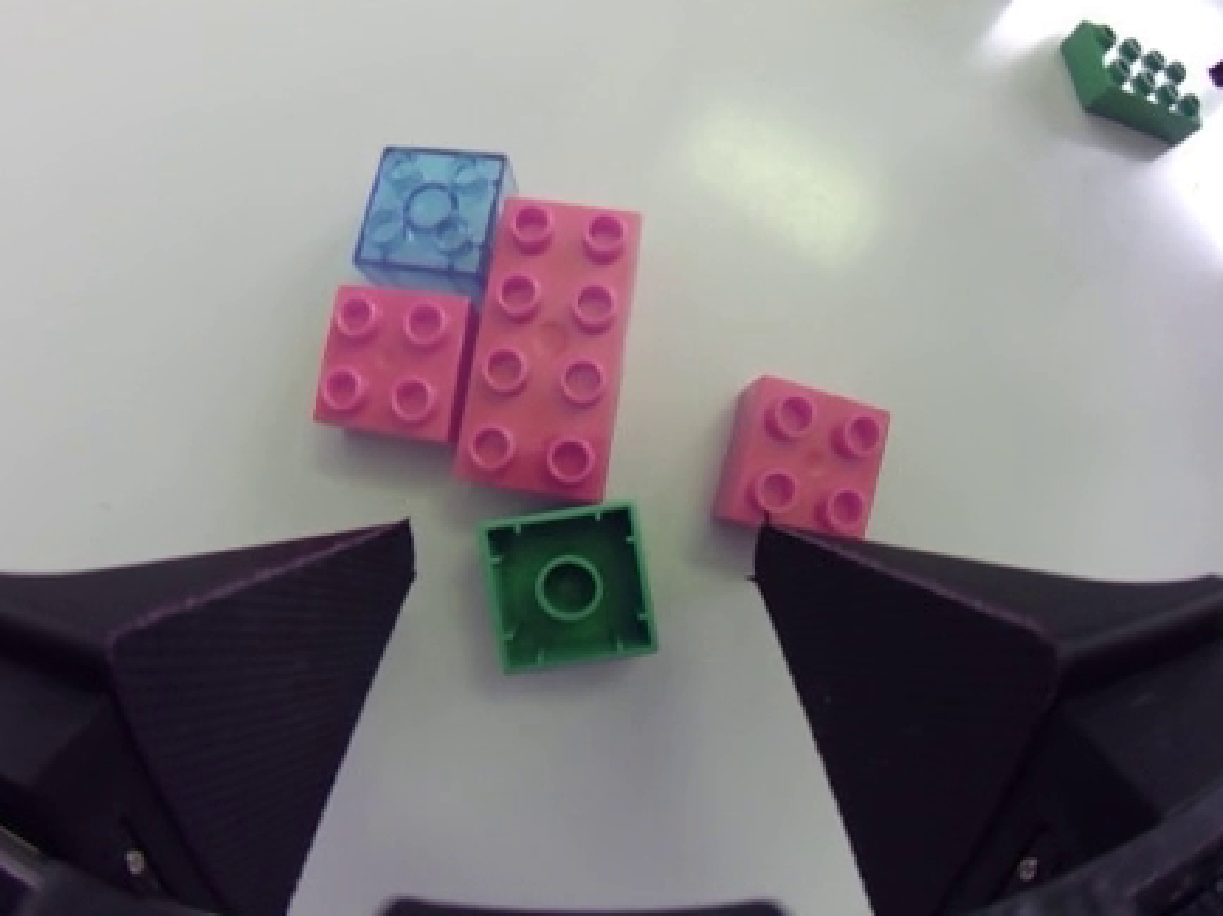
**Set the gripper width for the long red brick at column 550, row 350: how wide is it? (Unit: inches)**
1.2

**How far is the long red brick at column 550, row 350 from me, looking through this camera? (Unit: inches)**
5.2

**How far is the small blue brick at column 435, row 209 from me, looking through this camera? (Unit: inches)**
5.5

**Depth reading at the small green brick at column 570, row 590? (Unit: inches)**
5.0

